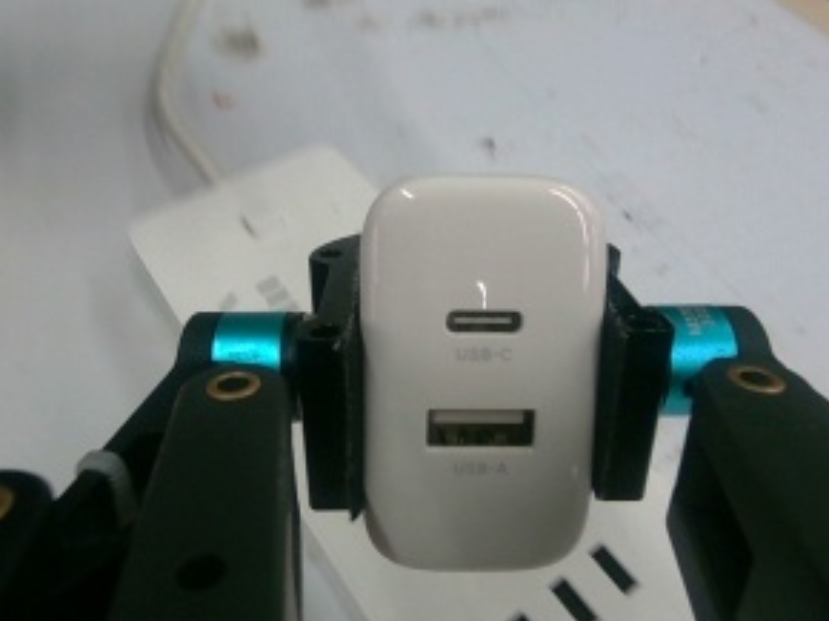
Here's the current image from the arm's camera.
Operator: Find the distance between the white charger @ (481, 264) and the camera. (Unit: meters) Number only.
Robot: 0.080
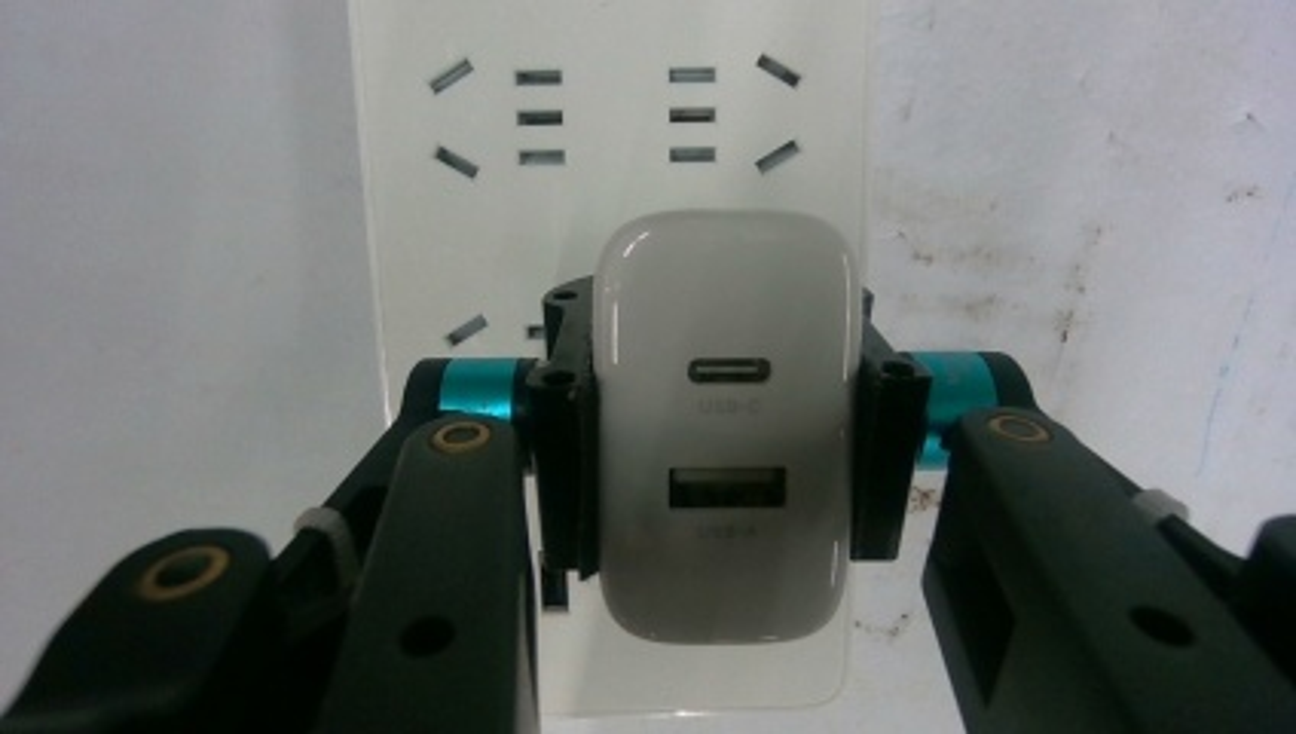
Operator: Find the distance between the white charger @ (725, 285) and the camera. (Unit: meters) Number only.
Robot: 0.070
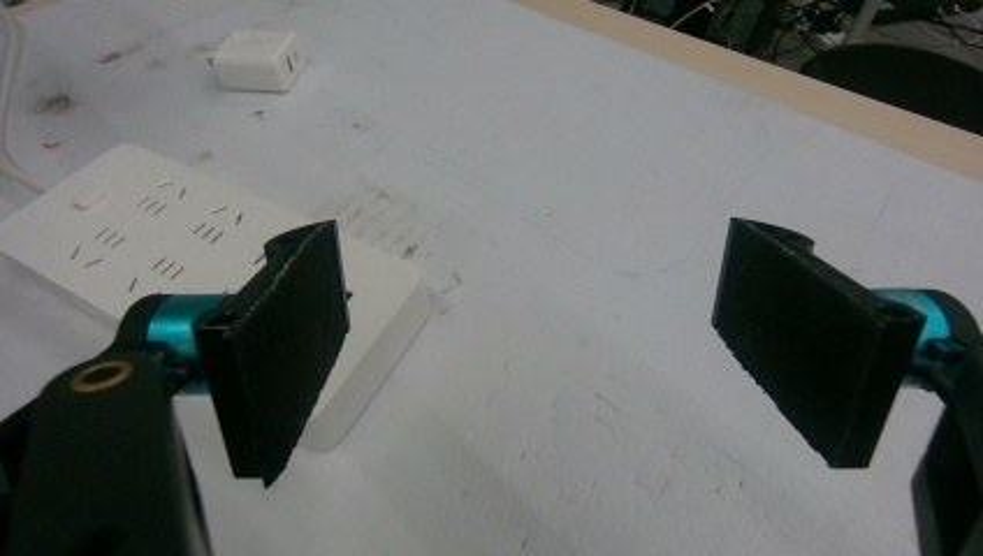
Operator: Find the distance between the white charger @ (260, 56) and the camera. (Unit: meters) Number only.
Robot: 0.357
